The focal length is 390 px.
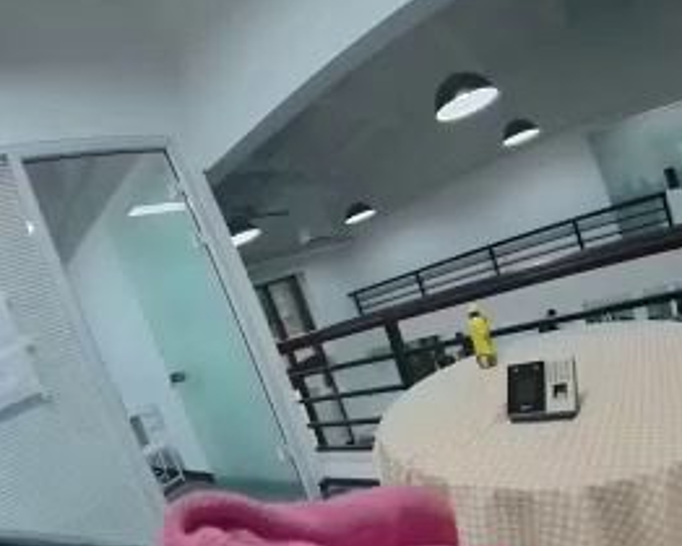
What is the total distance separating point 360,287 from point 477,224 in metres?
2.77

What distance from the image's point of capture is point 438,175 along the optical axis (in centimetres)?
755.7

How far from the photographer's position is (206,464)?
2965mm

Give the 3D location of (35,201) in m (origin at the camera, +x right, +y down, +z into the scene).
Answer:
(-1.403, -0.445, 1.575)

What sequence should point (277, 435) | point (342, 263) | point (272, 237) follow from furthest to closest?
1. point (342, 263)
2. point (272, 237)
3. point (277, 435)

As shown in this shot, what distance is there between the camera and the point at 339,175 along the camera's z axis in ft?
23.75

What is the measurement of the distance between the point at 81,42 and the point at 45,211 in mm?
1224

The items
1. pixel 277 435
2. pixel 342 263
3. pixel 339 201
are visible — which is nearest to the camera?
pixel 277 435

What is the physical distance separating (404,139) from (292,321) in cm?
404.5

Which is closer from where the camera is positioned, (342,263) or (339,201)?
(339,201)

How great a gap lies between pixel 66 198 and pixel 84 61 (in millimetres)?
927

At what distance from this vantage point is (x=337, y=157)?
6990mm

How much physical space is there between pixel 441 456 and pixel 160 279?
240.2 centimetres

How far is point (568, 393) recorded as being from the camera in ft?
2.88

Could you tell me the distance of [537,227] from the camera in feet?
23.88

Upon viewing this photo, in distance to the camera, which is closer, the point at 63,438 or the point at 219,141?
the point at 63,438

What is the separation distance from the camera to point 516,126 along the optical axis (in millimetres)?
6237

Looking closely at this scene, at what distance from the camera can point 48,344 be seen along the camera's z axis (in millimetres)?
1395

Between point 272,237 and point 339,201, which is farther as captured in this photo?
point 339,201

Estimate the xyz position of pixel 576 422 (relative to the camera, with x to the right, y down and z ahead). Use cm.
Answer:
(54.0, 28.9, 83.2)

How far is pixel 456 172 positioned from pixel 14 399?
25.278 ft

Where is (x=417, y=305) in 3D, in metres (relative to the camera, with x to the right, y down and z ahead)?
(0.389, 0.156, 2.095)

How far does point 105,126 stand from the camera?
2.09m
